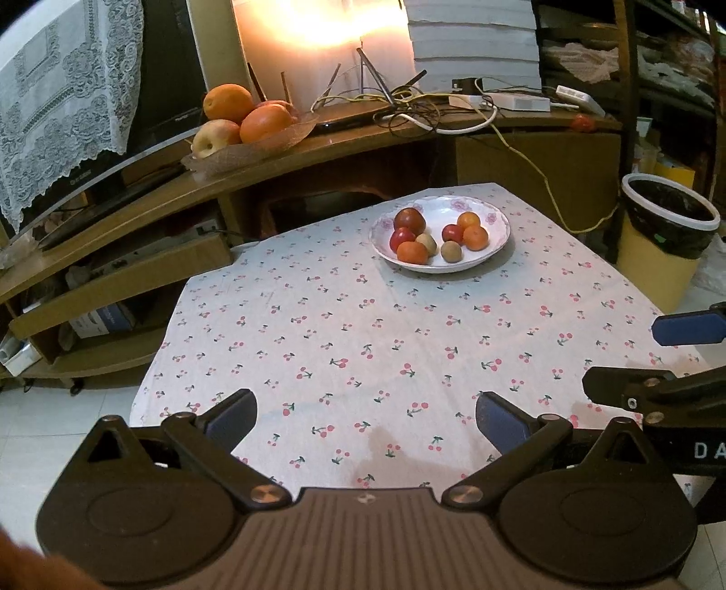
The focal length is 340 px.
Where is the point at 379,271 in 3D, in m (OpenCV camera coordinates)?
(0.017, -0.053, 0.417)

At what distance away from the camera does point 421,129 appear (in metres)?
0.487

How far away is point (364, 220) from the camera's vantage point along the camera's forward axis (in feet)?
1.731

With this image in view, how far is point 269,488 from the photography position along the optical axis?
0.205ft

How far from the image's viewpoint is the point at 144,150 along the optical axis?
555 millimetres

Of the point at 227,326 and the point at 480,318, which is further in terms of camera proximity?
the point at 227,326

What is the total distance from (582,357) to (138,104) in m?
0.869

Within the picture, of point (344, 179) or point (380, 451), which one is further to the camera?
point (344, 179)

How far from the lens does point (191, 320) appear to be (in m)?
0.414

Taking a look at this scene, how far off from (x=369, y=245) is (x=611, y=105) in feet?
2.458

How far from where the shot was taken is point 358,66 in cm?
70.0

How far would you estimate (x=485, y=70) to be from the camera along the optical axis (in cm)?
69.4

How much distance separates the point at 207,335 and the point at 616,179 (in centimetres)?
87.2

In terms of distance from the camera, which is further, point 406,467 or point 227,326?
point 227,326

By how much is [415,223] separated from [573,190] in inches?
16.91

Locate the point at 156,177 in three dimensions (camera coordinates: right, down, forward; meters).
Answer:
(-0.467, -0.306, 0.605)

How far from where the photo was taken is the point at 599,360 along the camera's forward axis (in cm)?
25.4

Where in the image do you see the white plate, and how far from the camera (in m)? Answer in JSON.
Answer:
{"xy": [497, 236], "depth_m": 0.395}
